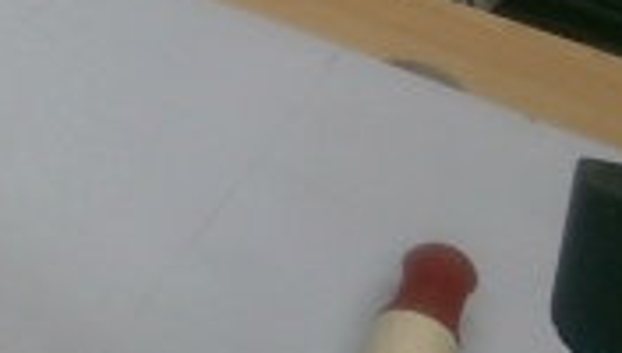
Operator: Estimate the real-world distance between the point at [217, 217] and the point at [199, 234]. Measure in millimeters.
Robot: 10 mm.
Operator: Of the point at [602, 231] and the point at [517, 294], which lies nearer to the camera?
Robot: The point at [602, 231].
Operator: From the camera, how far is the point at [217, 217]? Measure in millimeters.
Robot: 250 mm.
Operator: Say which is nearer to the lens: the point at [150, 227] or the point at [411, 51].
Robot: The point at [150, 227].
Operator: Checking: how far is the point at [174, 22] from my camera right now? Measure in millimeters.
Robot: 323 mm.
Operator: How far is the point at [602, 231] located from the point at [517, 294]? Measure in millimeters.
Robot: 159 mm.
